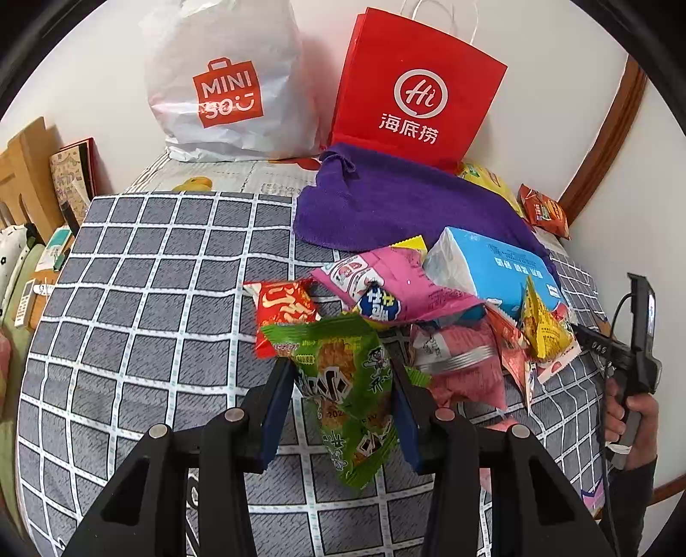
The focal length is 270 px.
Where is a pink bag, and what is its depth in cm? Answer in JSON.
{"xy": [399, 287], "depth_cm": 16.2}
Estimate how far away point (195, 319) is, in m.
0.175
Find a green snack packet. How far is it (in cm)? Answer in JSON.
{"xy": [349, 411], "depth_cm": 10.0}
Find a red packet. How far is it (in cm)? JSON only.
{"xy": [285, 304], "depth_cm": 17.5}
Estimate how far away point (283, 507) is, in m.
0.115
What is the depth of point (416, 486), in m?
0.133
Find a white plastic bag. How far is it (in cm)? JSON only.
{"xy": [227, 86], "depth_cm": 23.5}
